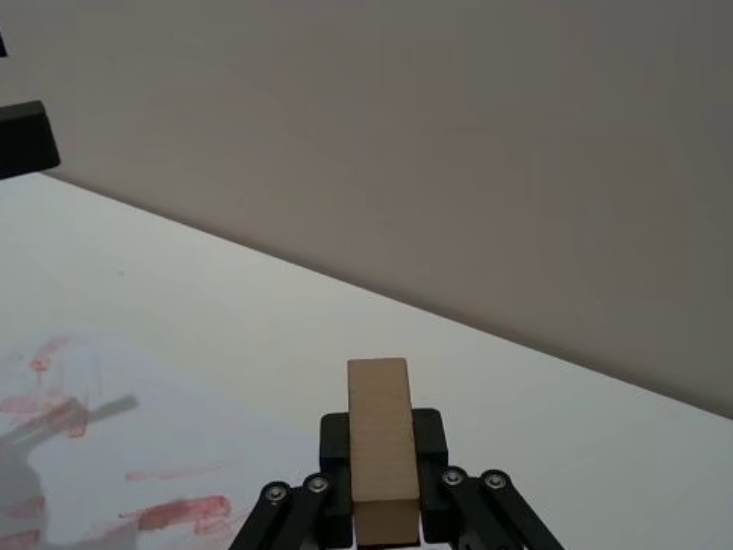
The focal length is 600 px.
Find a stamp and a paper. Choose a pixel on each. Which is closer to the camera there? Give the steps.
Stamp: pixel (382, 443), depth ≈ 15.3 cm
Paper: pixel (20, 473), depth ≈ 29.4 cm
Comparison: 15.3 < 29.4
Closer to the camera: stamp
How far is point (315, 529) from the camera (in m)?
0.14
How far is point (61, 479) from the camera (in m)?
0.29
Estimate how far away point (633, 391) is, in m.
0.37
